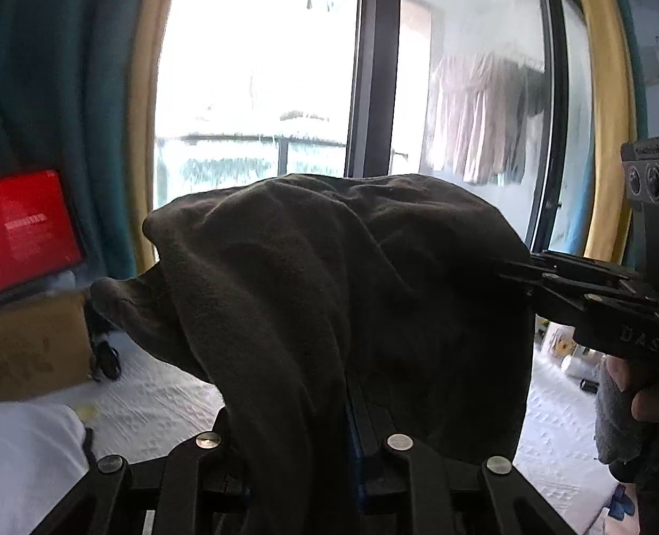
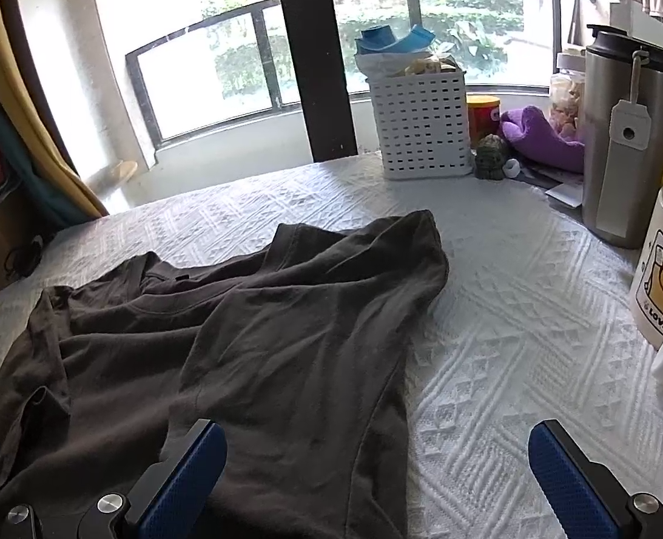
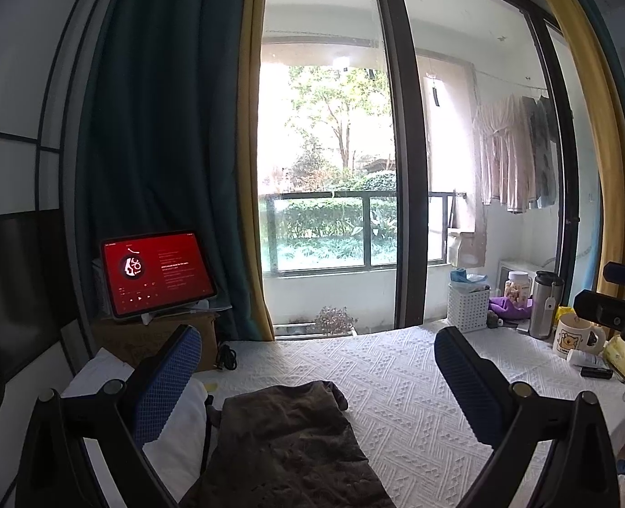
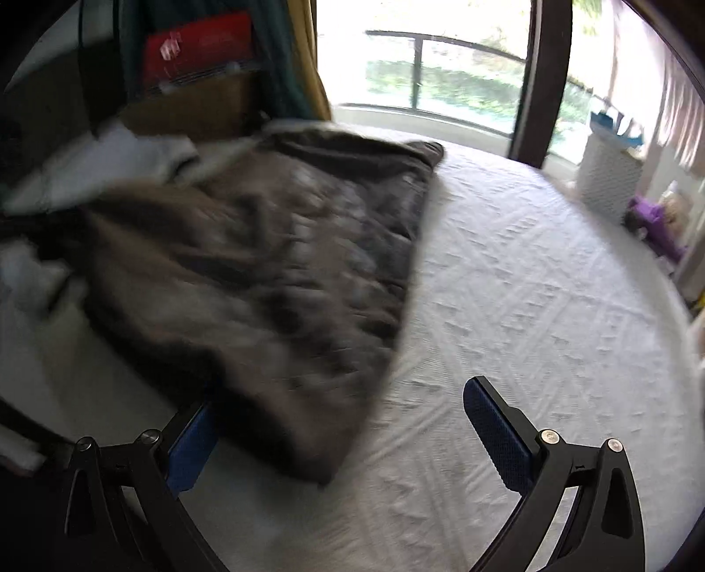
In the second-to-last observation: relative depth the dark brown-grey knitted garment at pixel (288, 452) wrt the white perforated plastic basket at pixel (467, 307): -32.2 cm
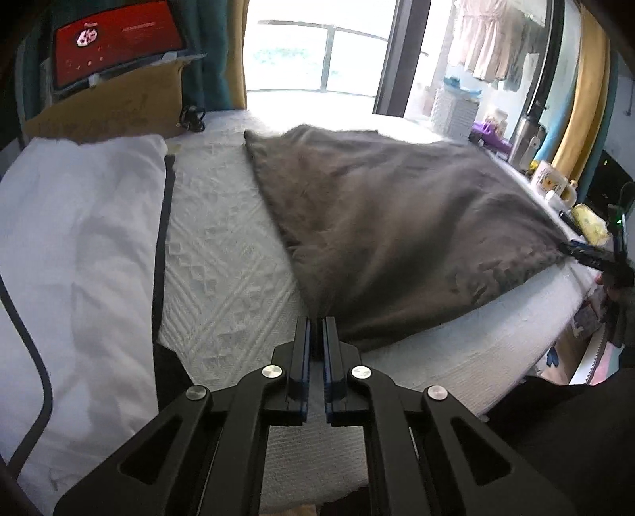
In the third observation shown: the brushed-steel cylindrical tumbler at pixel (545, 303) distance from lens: 48.5 cm
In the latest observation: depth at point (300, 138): 29.9 cm
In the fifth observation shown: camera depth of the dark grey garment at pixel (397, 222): 20.3 cm
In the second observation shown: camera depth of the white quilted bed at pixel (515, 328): 20.2 cm
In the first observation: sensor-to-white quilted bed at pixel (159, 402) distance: 34.7 cm
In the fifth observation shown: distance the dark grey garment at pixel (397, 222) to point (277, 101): 187.1 cm
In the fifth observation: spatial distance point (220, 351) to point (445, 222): 23.0 cm
